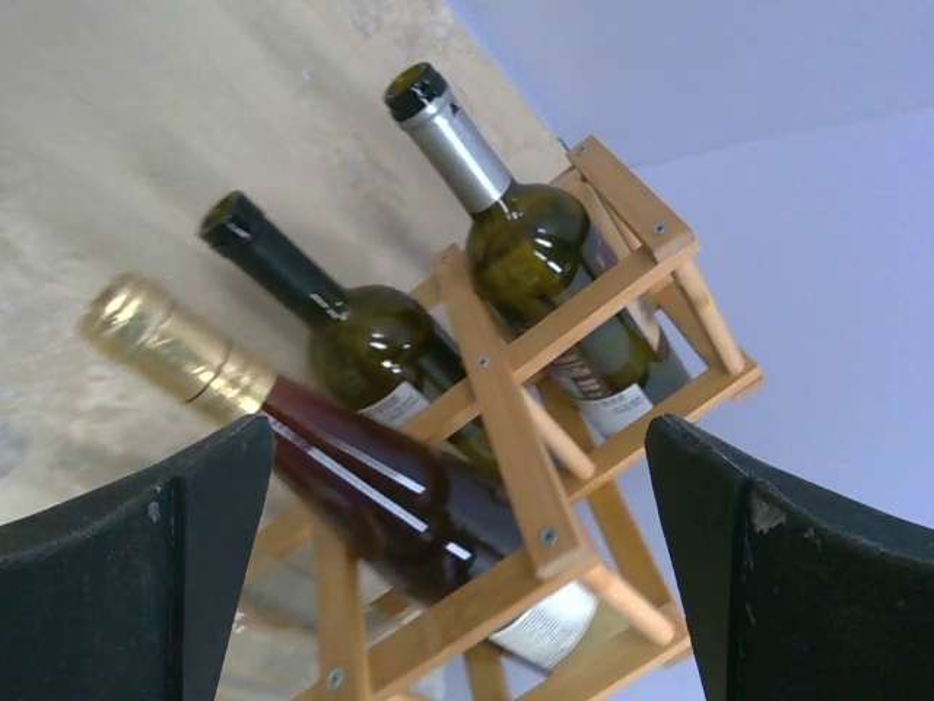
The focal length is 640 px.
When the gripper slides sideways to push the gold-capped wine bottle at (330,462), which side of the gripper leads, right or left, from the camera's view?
left

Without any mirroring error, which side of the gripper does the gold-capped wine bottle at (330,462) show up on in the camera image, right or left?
left

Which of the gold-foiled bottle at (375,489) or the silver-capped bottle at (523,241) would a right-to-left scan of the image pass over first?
the silver-capped bottle

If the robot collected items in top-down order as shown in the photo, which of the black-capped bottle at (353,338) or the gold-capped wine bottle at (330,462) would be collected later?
the gold-capped wine bottle

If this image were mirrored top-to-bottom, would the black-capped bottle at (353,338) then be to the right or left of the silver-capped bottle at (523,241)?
left

